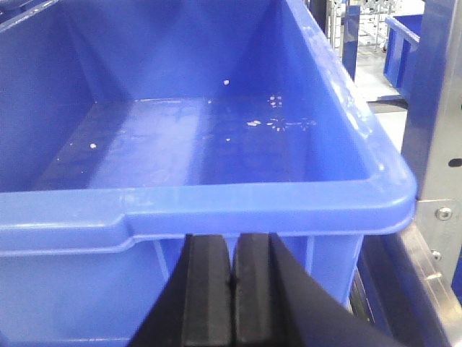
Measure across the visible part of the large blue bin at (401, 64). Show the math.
Actual size ≈ 20.5 cm
Edge pixels: (401, 94), (403, 16)
Apparent size = √((403 − 401)² + (94 − 16)²) = 78 px
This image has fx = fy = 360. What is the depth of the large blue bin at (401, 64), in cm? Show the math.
Depth = focal length × actual size ÷ apparent size = 360 × 20.5 ÷ 78 = 94.6 cm
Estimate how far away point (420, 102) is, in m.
0.31
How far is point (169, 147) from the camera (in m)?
0.48
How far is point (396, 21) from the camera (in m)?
0.94
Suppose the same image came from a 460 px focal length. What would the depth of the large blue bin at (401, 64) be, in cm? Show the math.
Depth = focal length × actual size ÷ apparent size = 460 × 20.5 ÷ 78 = 120.9 cm
